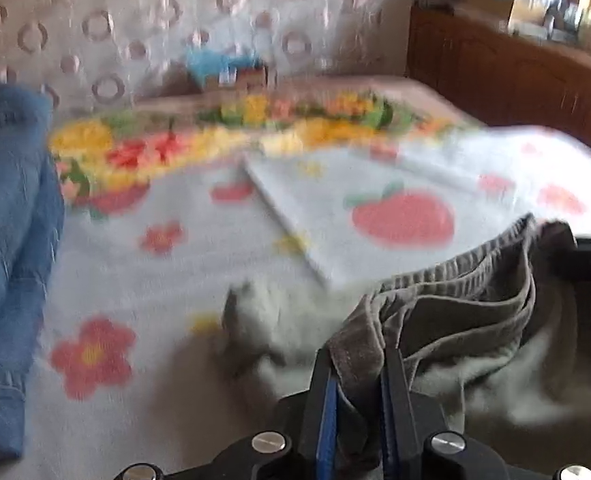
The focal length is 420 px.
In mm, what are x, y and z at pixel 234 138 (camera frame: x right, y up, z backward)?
(-155, 249, -1013)

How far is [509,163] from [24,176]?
41.0cm

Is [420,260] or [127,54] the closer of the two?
[420,260]

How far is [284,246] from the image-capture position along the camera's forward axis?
274 mm

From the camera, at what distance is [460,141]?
40.7 centimetres

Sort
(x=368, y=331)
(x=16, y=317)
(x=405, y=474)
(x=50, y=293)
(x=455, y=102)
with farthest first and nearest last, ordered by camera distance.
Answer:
1. (x=455, y=102)
2. (x=50, y=293)
3. (x=16, y=317)
4. (x=368, y=331)
5. (x=405, y=474)

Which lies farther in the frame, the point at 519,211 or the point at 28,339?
the point at 519,211

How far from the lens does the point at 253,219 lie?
0.981ft

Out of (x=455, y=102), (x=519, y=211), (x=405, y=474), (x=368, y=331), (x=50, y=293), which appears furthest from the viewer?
(x=455, y=102)

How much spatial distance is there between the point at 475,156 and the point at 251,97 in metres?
1.031

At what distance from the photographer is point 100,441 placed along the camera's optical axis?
0.165 meters

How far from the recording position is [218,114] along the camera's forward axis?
1155mm

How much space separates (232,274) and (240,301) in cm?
5.5

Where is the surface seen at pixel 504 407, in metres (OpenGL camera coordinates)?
(0.084, -0.068, -0.146)

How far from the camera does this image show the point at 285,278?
9.83 inches

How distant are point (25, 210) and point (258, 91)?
1.202 m

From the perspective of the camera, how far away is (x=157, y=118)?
1.146m

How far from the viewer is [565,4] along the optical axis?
141.4 centimetres

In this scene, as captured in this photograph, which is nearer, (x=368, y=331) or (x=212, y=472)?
(x=212, y=472)

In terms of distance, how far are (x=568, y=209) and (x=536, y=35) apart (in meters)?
1.567

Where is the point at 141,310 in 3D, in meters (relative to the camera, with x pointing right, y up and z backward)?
(-0.091, -0.039, -0.232)

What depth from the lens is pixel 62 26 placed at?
4.999 feet

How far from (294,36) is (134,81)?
80.1 centimetres
